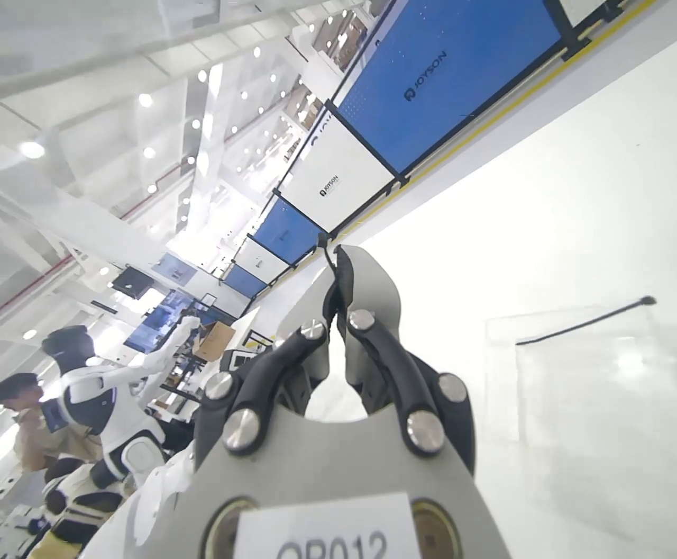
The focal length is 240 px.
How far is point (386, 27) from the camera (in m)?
1.703
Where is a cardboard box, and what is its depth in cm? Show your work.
Location: (210, 344)
Edges: (201, 358), (222, 323)
Span in the image = √((222 - 201)² + (358 - 323)²) = 41 px
Physical span ≈ 26.7 cm
Distance = focal length × physical span / span in the image = 240 × 26.7 / 41 = 156.3 cm
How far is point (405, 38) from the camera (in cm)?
169.6
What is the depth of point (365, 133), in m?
2.223
